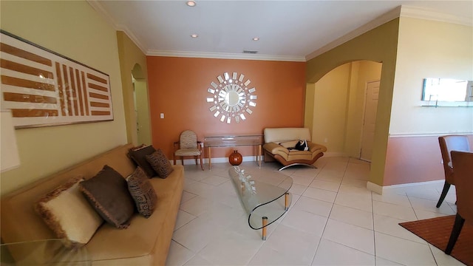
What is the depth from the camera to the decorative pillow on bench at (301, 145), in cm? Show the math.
Edge pixels: (294, 147), (308, 147)
Real span across the view ≈ 31.4 cm
Span in pixels = 308 − 294 = 14 px
Focal length ≈ 180 px
Distance = focal length × real span / span in pixels = 180 × 31.4 / 14 = 403.7 cm
